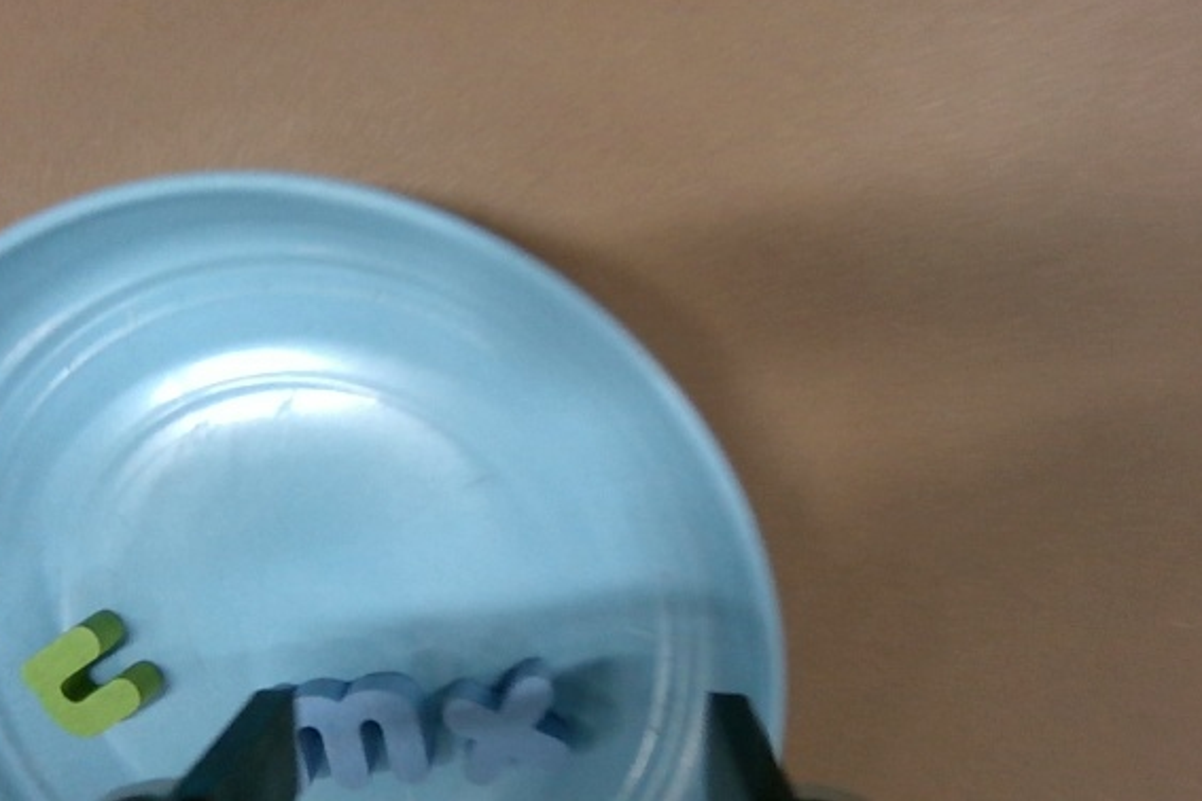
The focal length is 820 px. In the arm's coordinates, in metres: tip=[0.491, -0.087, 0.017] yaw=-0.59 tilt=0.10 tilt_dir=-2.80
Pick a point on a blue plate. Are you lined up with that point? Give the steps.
Blue plate: pixel (293, 420)
Going straight down, the gripper lands at: (507, 716)
Error right in the picture ≈ -0.044 m
Error up in the picture ≈ 0.064 m
Picture right, in the arm's axes = (cos(yaw), sin(yaw)) = (cos(-0.59), sin(-0.59)) = (0.831, -0.556)
Picture up, in the arm's axes = (-sin(yaw), cos(yaw)) = (0.556, 0.831)
Move = error right · picture right + error up · picture up = -0.044 · (0.831, -0.556) + 0.064 · (0.556, 0.831) = (-0.001, 0.078) m
New position = tip + move = (0.491, -0.087) + (-0.001, 0.078) = (0.490, -0.009) m
Distance to move = √((-0.001)² + 0.078²) = 0.078 m
Lined up (within 0.02 m)? 0.078 ≥ 0.02, so no
